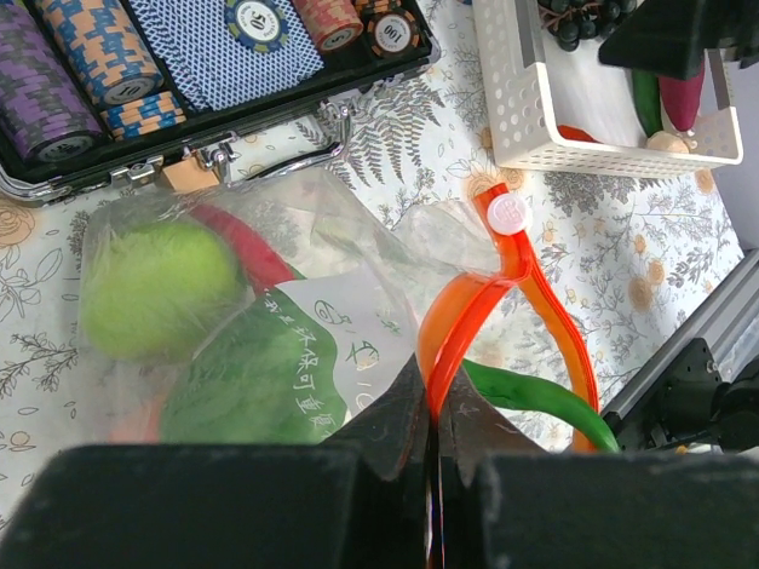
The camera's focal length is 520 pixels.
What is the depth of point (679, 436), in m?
0.518
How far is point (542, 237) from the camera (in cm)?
49.2
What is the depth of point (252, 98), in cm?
31.7
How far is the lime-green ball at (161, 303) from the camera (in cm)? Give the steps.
True size ~ 6.7 cm
Endpoints: (161, 223), (161, 357)
Apparent size = 357 - 223 = 134 px
Depth = focal length * true size / apparent size = 520 * 6.7 / 134 = 26.0 cm
